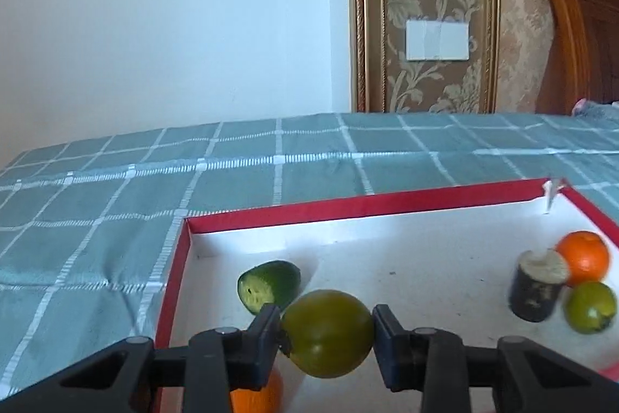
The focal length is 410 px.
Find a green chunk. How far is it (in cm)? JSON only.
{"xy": [276, 281], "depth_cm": 23.4}
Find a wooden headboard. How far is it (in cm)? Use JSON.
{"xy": [615, 47], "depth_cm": 99.8}
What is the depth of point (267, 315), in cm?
12.5
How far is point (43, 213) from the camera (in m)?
0.365
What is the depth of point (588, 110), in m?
0.894
